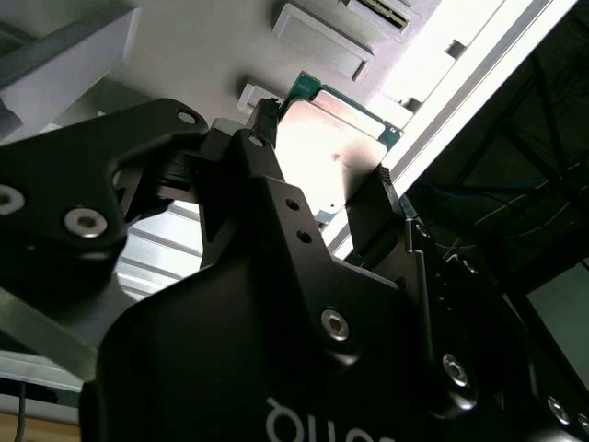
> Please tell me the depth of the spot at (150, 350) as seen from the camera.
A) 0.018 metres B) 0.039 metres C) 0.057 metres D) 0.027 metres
C) 0.057 metres
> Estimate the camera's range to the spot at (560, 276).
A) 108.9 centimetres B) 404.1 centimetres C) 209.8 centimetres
A) 108.9 centimetres
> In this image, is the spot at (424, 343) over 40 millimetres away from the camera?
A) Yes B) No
A) Yes
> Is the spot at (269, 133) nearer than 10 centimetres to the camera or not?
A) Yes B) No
B) No
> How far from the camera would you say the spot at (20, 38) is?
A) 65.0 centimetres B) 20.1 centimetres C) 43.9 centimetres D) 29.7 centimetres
B) 20.1 centimetres
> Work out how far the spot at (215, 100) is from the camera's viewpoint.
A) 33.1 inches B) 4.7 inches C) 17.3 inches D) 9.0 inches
D) 9.0 inches
